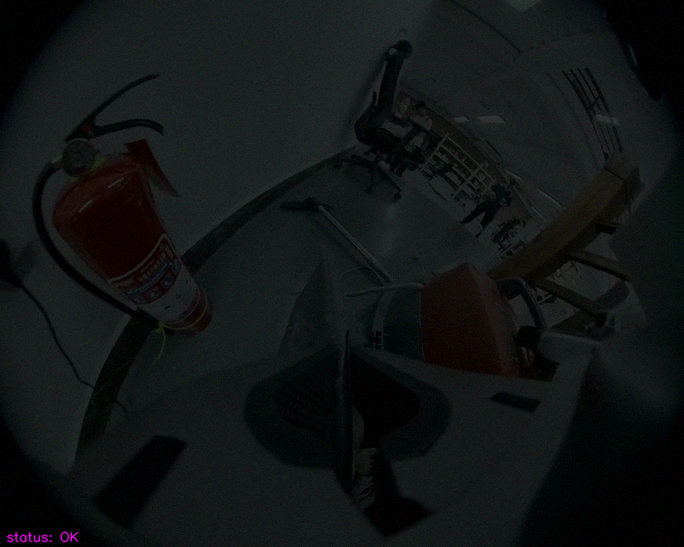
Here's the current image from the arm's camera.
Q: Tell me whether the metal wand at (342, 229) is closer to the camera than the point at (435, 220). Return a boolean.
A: true
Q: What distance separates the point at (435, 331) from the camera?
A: The z-distance from the camera to the point at (435, 331) is 13.6 cm.
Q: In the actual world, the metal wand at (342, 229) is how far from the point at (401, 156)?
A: In the real scene, the metal wand at (342, 229) and the point at (401, 156) are separated by 92.0 cm, point to point.
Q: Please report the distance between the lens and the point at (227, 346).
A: The picture puts the point at (227, 346) at a depth of 34.4 cm.
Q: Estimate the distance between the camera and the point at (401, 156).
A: Along the camera's viewing axis, the point at (401, 156) is 105.5 cm out.
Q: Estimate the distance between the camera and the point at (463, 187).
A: The point at (463, 187) is at a depth of 447.8 cm.
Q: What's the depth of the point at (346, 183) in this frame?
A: The point at (346, 183) is at a depth of 116.4 cm.
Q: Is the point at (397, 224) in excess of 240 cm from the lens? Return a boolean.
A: false
